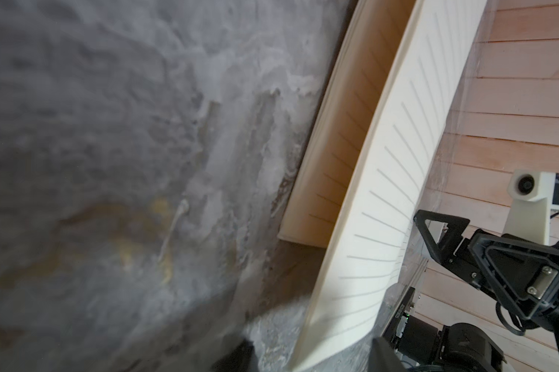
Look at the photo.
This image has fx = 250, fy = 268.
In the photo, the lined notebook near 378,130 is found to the right of the gripper.
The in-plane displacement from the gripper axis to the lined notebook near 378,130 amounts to 0.8 in right and 2.9 in up.
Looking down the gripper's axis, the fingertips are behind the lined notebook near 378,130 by 0.8 in.
